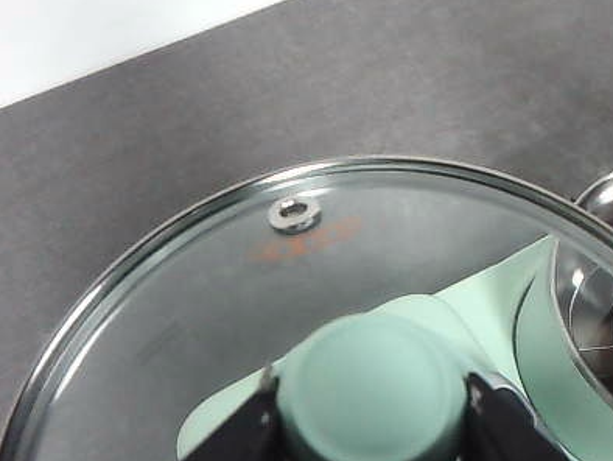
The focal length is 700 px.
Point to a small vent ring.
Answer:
(296, 215)

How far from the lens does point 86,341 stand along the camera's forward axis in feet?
0.556

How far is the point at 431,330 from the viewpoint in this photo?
0.117 m

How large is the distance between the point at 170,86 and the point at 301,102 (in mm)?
106

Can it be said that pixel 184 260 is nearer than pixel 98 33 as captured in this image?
Yes

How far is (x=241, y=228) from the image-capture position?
0.602 feet

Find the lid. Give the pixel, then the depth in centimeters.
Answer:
[175, 323], 17.7 centimeters

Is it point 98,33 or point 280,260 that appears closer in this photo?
point 280,260

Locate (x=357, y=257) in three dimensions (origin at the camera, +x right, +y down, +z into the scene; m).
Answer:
(0.014, 0.007, 0.192)

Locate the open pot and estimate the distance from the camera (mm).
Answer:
[609, 323], 370 mm

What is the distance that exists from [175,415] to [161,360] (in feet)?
0.044

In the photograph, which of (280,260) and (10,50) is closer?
(280,260)

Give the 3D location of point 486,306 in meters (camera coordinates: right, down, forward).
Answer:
(0.107, 0.045, 0.413)

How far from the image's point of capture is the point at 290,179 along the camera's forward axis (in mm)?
185

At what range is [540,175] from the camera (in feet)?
1.705

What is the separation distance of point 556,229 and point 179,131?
1.378ft

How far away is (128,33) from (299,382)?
1.694 ft

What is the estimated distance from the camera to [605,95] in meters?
0.553

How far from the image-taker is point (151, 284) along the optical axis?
6.95 inches

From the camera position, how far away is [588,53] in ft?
1.884
